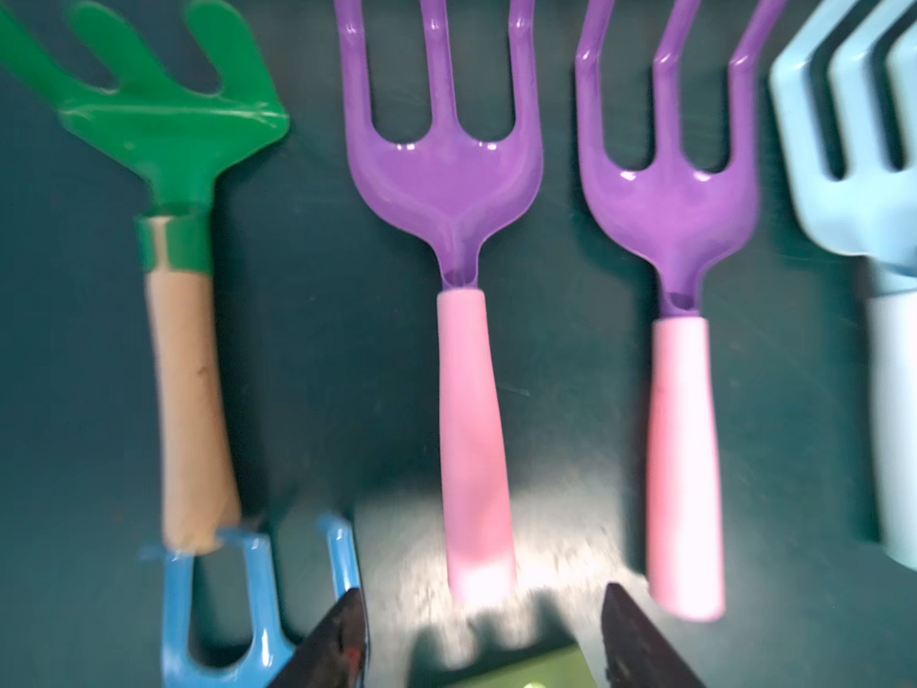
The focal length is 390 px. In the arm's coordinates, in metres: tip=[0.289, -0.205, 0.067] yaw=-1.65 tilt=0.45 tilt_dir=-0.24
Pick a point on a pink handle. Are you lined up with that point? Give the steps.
Pink handle: pixel (477, 452)
Where the gripper would land: (478, 512)
Gap right in the picture ≈ -0.001 m
Gap up in the picture ≈ 0.019 m
Picture right, in the arm's axes = (cos(yaw), sin(yaw)) = (cos(-1.65), sin(-1.65)) = (-0.079, -0.997)
Picture up, in the arm's axes = (-sin(yaw), cos(yaw)) = (0.997, -0.079)
Move = gap right * picture right + gap up * picture up = -0.001 * (-0.079, -0.997) + 0.019 * (0.997, -0.079) = (0.019, -0.001) m
Target = tip + move = (0.289, -0.205) + (0.019, -0.001) = (0.308, -0.206) m
Length of the move = sqrt(0.019^2 + (-0.001)^2) = 0.019 m
Lined up (within 0.02 m)? 0.019 < 0.02, so yes
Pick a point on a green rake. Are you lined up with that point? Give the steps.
Green rake: pixel (177, 137)
Where the gripper would land: (478, 512)
Gap right in the picture ≈ -0.100 m
Gap up in the picture ≈ 0.119 m
Picture right, in the arm's axes = (cos(yaw), sin(yaw)) = (cos(-1.65), sin(-1.65)) = (-0.079, -0.997)
Picture up, in the arm's axes = (-sin(yaw), cos(yaw)) = (0.997, -0.079)
Move = gap right * picture right + gap up * picture up = -0.100 * (-0.079, -0.997) + 0.119 * (0.997, -0.079) = (0.127, 0.090) m
Target = tip + move = (0.289, -0.205) + (0.127, 0.090) = (0.416, -0.115) m
Length of the move = sqrt(0.127^2 + 0.090^2) = 0.156 m
Lined up (within 0.02 m)? 0.156 >= 0.02, so no
